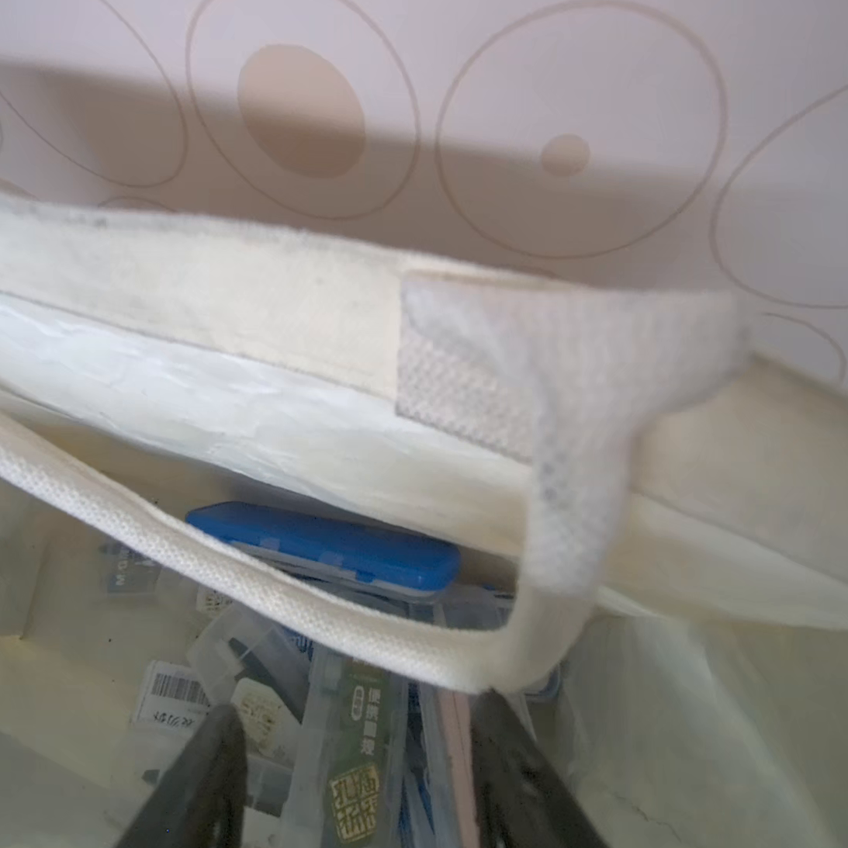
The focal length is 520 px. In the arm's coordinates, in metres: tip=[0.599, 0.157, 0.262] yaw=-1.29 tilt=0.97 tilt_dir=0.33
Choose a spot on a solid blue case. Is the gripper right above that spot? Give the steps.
Solid blue case: at (323, 549)
Spot straight below the gripper: (380, 730)
Error right in the picture ≈ -0.029 m
Error up in the picture ≈ 0.077 m
Picture right, in the arm's axes = (cos(yaw), sin(yaw)) = (cos(-1.29), sin(-1.29)) = (0.277, -0.961)
Picture up, in the arm's axes = (-sin(yaw), cos(yaw)) = (0.961, 0.277)
Move = error right * picture right + error up * picture up = -0.029 * (0.277, -0.961) + 0.077 * (0.961, 0.277) = (0.066, 0.049) m
Target = tip + move = (0.599, 0.157) + (0.066, 0.049) = (0.665, 0.206) m
Distance to move = sqrt(0.066^2 + 0.049^2) = 0.082 m
Lined up (within 0.02 m)? 0.082 >= 0.02, so no
